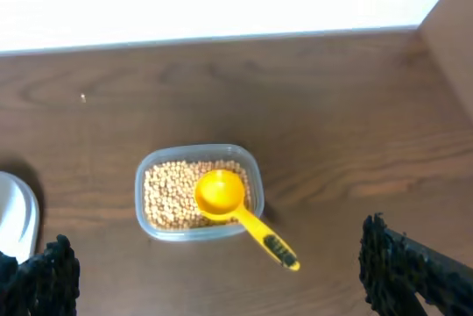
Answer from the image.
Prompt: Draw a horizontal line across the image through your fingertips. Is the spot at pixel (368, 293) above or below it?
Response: Below

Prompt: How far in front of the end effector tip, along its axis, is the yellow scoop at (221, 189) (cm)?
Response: 25 centimetres

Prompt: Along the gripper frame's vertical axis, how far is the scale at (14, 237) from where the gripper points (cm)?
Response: Down by 17 centimetres

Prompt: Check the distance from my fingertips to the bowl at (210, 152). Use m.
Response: 0.29 metres

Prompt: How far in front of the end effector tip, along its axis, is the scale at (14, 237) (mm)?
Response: 211 millimetres

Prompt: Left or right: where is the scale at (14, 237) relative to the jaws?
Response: Left

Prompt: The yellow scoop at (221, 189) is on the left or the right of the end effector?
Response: Right

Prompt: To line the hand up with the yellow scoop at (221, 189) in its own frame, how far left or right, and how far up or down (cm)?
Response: Right by 1 centimetre, then down by 12 centimetres

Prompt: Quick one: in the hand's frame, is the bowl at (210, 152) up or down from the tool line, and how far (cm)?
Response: Down by 8 centimetres

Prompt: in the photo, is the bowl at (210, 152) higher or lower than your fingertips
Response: Higher

